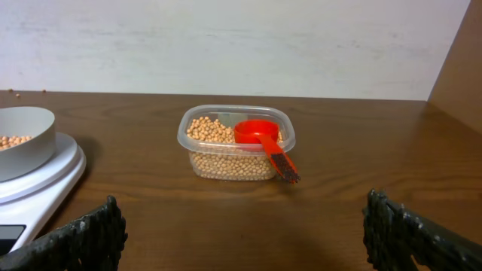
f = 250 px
Is the scale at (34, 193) beyond where the jaws end up after a 7.3 cm advance along their pointing direction? Yes or no? Answer: yes
From the wrist camera, does the scale show up left or right of the gripper? Answer: left
How far is the orange scoop laterally from where the fingertips are? Answer: right: 2.0 cm
Does the bowl at (25, 120) lie closer than 50 cm to the tips of the claw? Yes or no? Answer: yes
Determine the axial distance between the fingertips and the orange scoop. Answer: 26.7 cm
